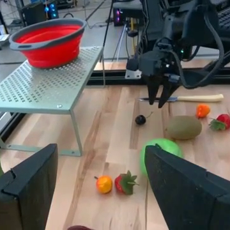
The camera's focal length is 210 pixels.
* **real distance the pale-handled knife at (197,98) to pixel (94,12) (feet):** 15.0
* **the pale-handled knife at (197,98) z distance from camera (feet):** 1.9
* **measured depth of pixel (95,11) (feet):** 14.6
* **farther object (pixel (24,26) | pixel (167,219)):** pixel (24,26)
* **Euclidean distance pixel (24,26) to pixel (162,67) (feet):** 14.7
